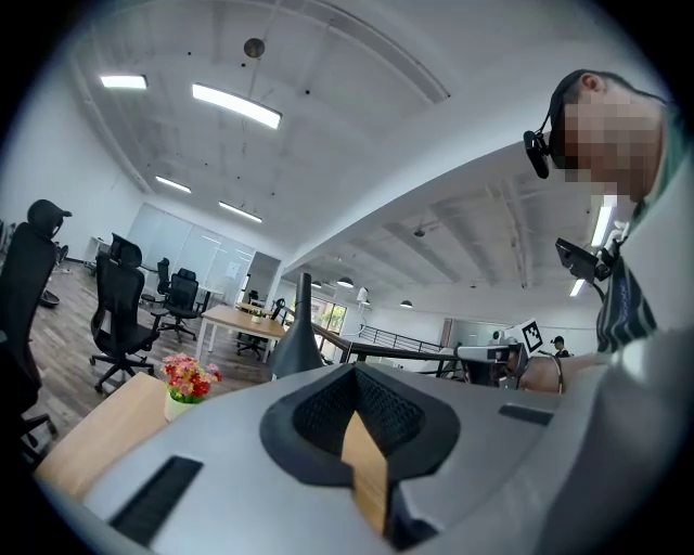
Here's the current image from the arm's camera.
From the camera, how far is pixel column 223, row 336 (m)? A rough figure will do. Just the number.
2.9
what is distance of pixel column 367, row 150 to the camera
(in m) A rough figure will do. Just the number.
2.2
Is it more than 4m from the camera to pixel column 471, row 202?
no
Tell me the distance between pixel column 471, row 202 and pixel column 223, row 336. (in m) A rough figure will do. Just the number.
5.5
